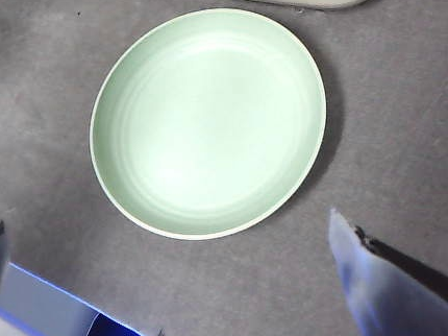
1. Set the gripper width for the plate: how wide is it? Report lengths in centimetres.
19.6 cm
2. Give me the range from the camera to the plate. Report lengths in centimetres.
39.8 cm
